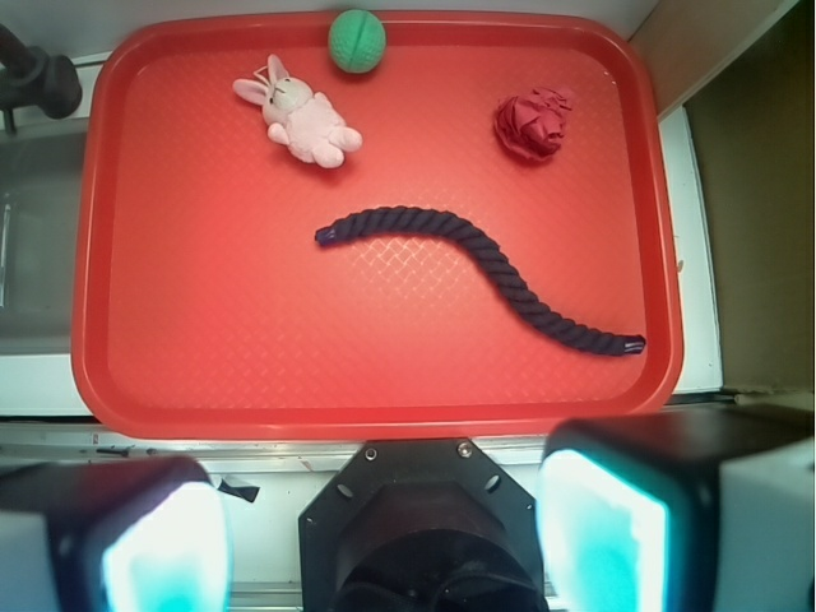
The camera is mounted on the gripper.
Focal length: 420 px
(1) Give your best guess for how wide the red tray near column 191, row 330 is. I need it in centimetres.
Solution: Approximately 25.7cm.
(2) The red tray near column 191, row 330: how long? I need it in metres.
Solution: It's about 0.407m long.
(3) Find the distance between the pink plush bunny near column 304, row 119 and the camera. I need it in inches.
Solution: Approximately 10.4in.
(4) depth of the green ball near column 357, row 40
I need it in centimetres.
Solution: I'd estimate 27.2cm.
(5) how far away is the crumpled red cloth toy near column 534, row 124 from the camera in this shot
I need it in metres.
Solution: Depth: 0.260m.
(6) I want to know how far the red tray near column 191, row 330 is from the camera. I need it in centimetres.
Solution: I'd estimate 28.2cm.
